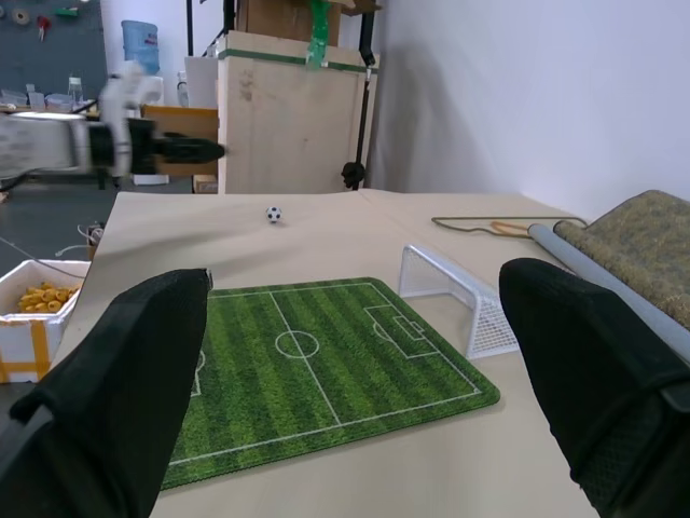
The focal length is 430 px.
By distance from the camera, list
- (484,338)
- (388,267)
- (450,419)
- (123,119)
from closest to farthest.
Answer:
(450,419)
(484,338)
(123,119)
(388,267)

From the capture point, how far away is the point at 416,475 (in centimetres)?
22.2

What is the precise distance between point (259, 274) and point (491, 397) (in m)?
0.246

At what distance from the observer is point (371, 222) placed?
0.628m

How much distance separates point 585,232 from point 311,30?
0.919m

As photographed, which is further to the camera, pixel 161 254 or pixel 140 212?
pixel 140 212

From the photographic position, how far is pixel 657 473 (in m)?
0.059

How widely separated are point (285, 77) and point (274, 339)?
96.8 centimetres

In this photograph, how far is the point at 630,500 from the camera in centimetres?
6.3

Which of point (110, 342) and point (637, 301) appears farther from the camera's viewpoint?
point (637, 301)

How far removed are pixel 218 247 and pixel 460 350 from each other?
0.290 metres

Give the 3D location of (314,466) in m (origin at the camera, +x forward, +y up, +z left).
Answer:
(0.222, -0.110, 0.013)

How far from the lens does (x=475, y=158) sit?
106.2 centimetres

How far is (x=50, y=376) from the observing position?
61mm

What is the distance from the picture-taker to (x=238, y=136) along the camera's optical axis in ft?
3.747

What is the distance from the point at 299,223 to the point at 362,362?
31.7 cm

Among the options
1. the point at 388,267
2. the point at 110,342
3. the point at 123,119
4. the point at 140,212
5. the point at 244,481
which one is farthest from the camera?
the point at 140,212

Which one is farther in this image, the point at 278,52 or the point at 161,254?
the point at 278,52

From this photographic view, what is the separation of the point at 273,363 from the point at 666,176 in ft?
2.253

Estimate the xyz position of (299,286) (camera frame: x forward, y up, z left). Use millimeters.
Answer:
(413, -28, 38)

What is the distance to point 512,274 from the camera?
0.091 metres

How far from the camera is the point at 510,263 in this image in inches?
3.69

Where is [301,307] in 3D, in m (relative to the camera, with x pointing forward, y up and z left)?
(0.377, -0.044, 0.033)
